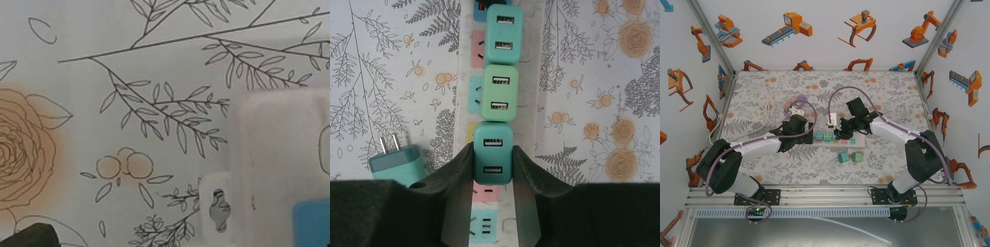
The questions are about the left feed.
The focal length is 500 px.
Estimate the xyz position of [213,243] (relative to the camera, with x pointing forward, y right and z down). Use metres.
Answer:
(0.174, 0.018, 0.043)

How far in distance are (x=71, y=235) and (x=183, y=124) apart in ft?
0.180

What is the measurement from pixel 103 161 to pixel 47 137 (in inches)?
0.80

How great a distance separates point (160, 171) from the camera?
17.2cm

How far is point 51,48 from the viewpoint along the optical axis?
0.557ft

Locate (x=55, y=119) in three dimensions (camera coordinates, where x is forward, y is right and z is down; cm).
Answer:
(17.1, -3.7, -0.1)

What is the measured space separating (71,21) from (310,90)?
8.1cm

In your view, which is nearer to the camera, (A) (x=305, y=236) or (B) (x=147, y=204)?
(A) (x=305, y=236)

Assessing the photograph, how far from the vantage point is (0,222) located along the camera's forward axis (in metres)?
0.173

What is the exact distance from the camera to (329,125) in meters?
0.142

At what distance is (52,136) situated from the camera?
171 mm

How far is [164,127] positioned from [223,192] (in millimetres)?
31

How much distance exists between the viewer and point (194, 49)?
0.170 metres

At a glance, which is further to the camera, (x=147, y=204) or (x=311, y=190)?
(x=147, y=204)

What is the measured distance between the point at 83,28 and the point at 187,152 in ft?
0.176

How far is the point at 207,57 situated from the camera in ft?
0.560

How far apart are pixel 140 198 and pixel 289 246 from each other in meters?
0.055

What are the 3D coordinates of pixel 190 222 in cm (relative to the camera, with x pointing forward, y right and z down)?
(17.4, 0.9, 3.5)

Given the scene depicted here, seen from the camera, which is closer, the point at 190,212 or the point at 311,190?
the point at 311,190

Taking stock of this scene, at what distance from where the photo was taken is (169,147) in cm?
17.2

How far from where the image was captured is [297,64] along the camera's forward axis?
0.562ft
